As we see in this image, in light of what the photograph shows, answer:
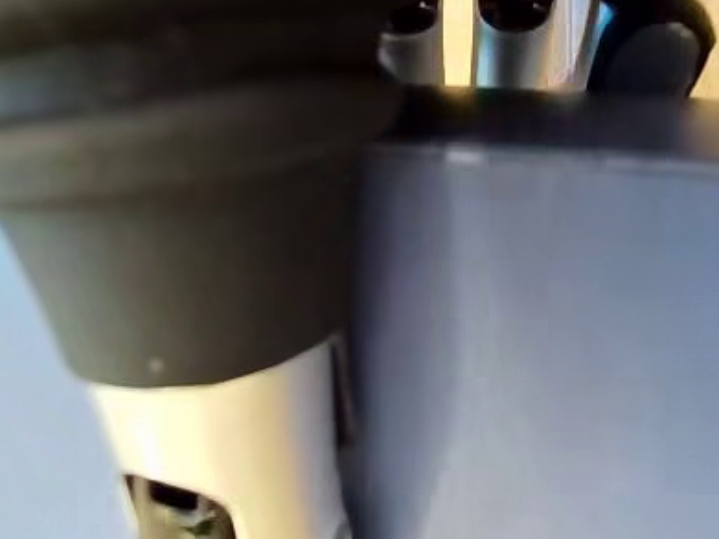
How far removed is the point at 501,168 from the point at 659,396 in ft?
0.122

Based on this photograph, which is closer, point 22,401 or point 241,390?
point 241,390

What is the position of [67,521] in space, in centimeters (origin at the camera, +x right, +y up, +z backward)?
(-5.4, -4.7, -11.0)

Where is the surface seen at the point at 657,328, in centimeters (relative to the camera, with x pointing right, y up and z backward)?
(3.8, -0.8, -6.9)

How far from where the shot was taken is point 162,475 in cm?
7.1

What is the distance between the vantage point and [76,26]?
0.048 metres

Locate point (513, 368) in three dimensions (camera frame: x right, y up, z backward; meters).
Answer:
(0.021, -0.014, -0.075)

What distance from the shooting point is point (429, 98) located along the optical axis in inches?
3.23

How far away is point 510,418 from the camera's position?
3.05 inches

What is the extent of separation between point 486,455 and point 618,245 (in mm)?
36

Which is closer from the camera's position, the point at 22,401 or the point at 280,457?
the point at 280,457

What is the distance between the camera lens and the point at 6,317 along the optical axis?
9.7cm

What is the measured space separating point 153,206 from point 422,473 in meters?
0.055

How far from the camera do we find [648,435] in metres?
0.073

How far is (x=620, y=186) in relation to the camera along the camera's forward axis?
0.068 metres

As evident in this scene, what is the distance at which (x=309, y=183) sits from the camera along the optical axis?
0.061 m

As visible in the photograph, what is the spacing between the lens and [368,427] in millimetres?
84

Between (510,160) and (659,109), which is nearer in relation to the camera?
(510,160)

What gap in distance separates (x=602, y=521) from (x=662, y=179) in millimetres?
50
